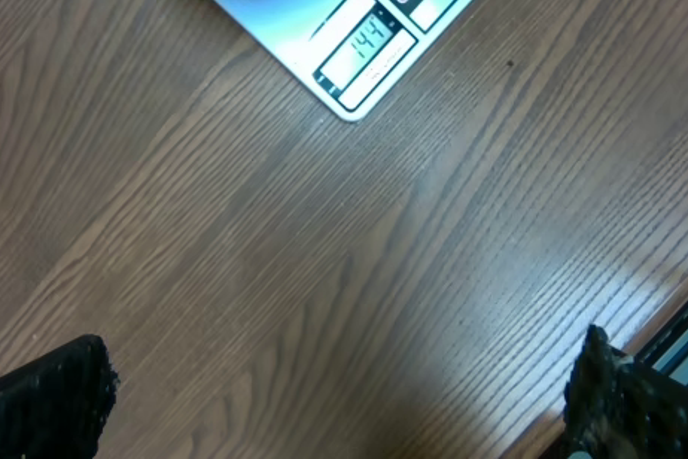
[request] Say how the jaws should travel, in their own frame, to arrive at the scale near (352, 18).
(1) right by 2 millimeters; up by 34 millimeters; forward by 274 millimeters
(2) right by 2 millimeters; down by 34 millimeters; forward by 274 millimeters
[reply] 1
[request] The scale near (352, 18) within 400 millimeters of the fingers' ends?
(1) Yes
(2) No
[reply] 1
